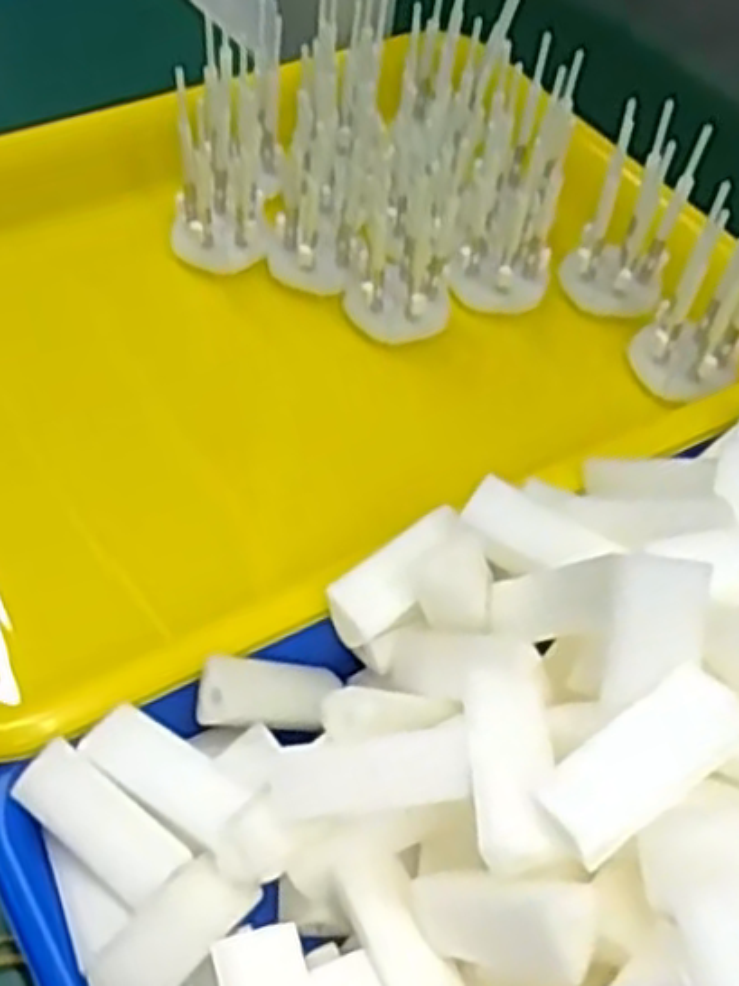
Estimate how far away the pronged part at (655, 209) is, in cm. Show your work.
Endpoints: (669, 99), (600, 316)
Real size ≈ 8.4 cm
Size in pixels = √((669 - 600)² + (316 - 99)²) = 228 px
Focal length ≈ 1140 px
Distance = focal length × real size / size in pixels = 1140 × 8.4 / 228 = 42.0 cm
